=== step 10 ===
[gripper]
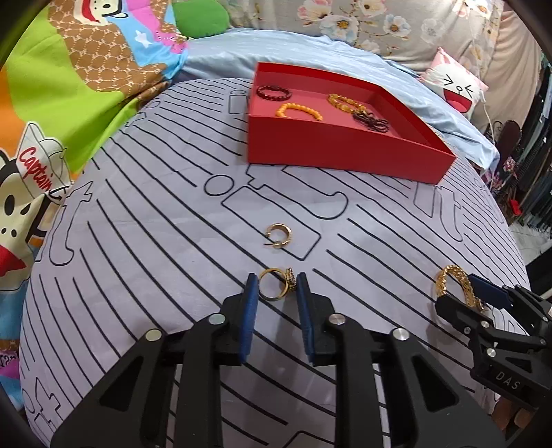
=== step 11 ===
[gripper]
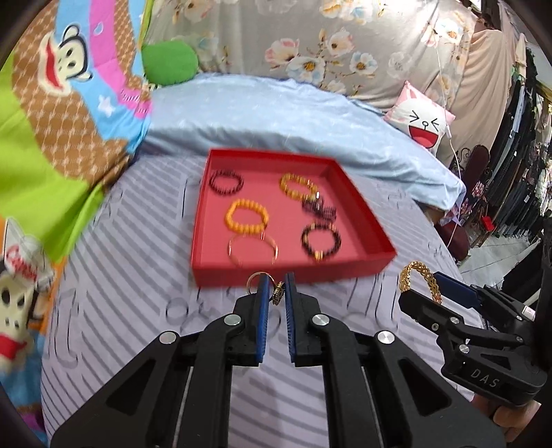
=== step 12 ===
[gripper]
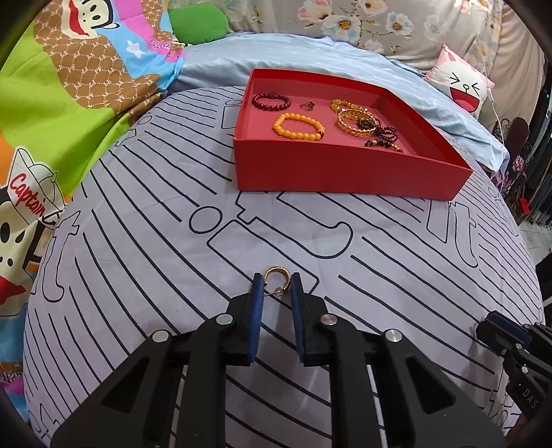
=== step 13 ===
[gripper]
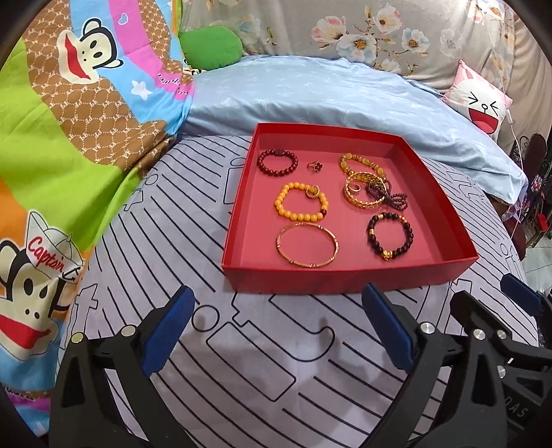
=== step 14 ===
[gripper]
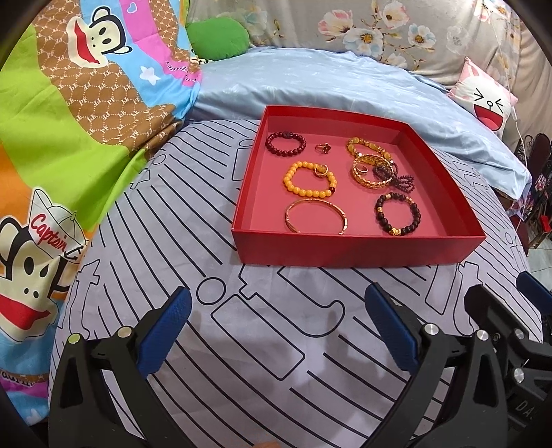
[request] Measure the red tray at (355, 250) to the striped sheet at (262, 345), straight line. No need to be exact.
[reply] 100mm or so.
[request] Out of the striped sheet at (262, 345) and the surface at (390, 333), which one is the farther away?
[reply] The striped sheet at (262, 345) is the more distant one.
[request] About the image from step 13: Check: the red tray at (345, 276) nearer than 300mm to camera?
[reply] Yes
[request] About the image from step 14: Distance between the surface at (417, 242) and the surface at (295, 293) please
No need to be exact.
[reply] They're about 108mm apart.
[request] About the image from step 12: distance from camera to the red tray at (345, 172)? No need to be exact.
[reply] Depth: 155mm.
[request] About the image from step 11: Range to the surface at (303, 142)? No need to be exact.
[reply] Roughly 494mm from the viewpoint.
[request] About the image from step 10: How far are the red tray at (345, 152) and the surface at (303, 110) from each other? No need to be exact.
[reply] Looks like 137mm.
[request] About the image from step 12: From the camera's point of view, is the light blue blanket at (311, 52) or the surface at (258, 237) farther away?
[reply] The light blue blanket at (311, 52) is farther.
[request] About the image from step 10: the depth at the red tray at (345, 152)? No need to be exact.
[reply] Its depth is about 180mm.
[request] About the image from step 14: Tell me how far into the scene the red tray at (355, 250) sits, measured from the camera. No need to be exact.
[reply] I'd estimate 151mm.
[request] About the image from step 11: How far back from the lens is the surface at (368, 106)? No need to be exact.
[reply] Close to 1069mm.
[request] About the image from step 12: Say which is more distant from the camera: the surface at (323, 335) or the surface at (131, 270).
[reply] My answer is the surface at (131, 270).
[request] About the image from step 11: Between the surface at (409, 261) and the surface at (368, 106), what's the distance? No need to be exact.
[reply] About 1148mm, straight-line.
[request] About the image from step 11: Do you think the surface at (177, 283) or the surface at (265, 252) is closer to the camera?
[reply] The closer one is the surface at (177, 283).
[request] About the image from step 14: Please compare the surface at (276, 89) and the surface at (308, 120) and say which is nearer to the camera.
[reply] The surface at (308, 120) is in front.
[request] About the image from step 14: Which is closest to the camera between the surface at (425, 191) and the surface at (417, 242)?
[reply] Looks like the surface at (417, 242).
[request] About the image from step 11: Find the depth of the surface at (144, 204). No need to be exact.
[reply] It's 285mm away.
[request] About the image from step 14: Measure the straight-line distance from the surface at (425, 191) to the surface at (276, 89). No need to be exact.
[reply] 350mm
